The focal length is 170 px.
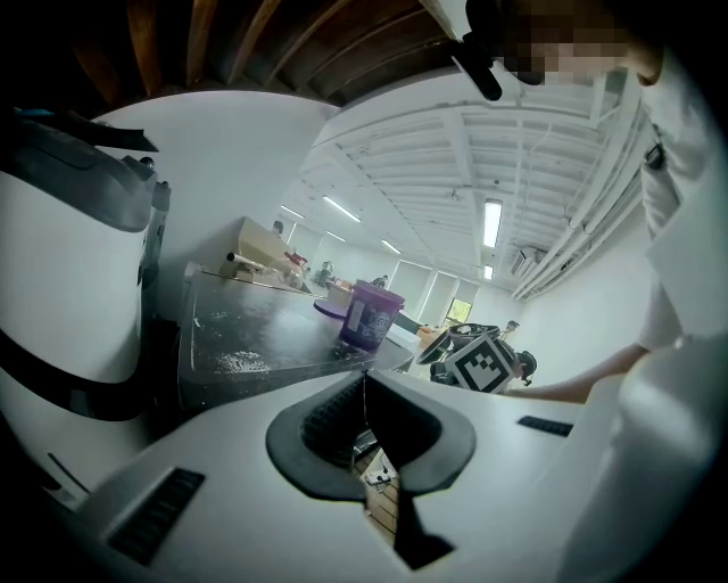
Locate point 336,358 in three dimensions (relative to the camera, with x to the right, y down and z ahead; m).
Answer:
(-0.057, 0.147, 0.347)

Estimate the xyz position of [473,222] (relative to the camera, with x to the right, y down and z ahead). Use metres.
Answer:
(1.660, -0.991, 2.240)

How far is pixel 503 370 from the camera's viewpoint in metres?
0.15

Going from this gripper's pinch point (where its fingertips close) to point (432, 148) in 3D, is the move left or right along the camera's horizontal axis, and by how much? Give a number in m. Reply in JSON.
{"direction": "right", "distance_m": 0.756}

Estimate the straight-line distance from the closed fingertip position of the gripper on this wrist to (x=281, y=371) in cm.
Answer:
19.4

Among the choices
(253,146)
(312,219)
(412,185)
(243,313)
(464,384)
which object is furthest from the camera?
(312,219)

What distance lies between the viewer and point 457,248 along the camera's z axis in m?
3.75

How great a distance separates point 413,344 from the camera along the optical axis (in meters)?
3.12

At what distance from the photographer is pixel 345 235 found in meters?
4.29

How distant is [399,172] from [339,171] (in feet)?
3.68

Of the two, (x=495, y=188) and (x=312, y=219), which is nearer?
(x=495, y=188)

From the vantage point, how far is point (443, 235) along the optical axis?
3.70 m

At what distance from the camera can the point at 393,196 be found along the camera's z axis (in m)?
2.99

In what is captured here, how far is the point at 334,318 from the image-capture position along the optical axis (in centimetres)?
61.2

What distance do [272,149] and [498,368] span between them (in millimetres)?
1793

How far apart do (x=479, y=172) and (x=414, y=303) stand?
3264mm

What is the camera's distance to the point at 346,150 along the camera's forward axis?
2.10 meters

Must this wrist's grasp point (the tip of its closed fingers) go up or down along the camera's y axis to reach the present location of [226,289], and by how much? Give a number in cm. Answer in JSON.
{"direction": "up", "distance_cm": 4.9}

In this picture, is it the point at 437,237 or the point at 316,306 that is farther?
the point at 437,237

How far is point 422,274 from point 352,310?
406.4cm

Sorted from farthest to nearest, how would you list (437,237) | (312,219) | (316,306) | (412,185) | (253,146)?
(312,219), (437,237), (412,185), (253,146), (316,306)

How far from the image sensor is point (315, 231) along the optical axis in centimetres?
458.7

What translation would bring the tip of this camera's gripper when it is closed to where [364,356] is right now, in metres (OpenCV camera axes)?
(-0.005, 0.114, 0.294)

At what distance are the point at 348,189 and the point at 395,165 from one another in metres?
1.43

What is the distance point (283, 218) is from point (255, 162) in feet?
13.11

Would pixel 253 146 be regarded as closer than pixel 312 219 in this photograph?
Yes

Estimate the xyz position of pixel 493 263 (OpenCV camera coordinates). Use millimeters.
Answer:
(3015, -577, 3433)
